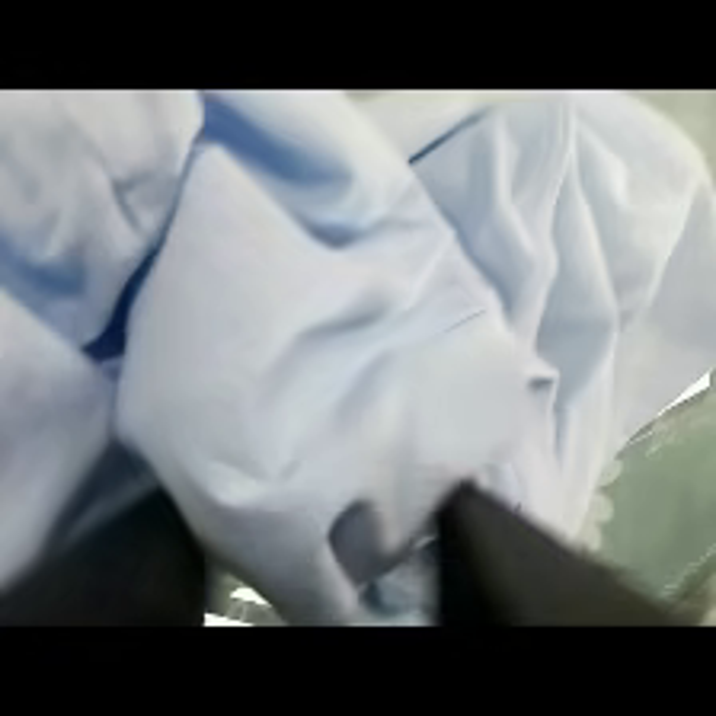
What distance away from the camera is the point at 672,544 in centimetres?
48.7

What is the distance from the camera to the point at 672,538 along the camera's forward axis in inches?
19.14

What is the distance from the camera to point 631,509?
1.452ft

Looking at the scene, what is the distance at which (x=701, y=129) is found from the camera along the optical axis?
44.7cm

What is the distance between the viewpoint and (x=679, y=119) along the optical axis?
16.86 inches

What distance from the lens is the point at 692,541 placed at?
0.51 m

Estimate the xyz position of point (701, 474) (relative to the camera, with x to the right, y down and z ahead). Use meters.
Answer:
(0.244, 0.069, 0.508)

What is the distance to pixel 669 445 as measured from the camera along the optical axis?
1.540ft

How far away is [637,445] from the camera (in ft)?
1.45

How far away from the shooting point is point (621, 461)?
1.407 ft
